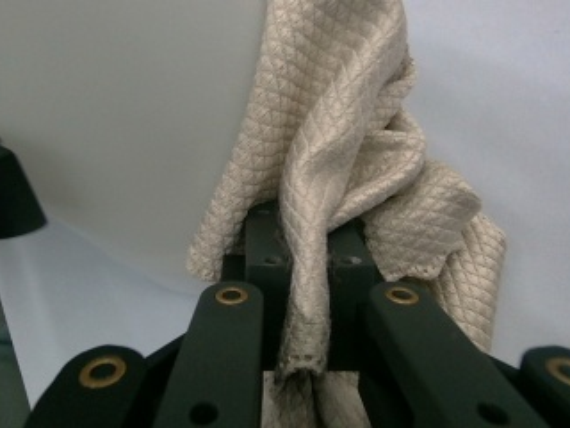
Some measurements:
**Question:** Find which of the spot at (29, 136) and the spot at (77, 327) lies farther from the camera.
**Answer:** The spot at (77, 327)

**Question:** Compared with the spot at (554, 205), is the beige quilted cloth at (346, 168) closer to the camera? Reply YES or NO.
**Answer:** YES

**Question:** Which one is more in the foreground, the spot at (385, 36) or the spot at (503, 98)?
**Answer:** The spot at (385, 36)

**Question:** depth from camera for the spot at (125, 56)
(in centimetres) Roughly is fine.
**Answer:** 8 centimeters

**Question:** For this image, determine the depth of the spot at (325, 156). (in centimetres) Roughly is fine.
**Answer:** 9 centimeters

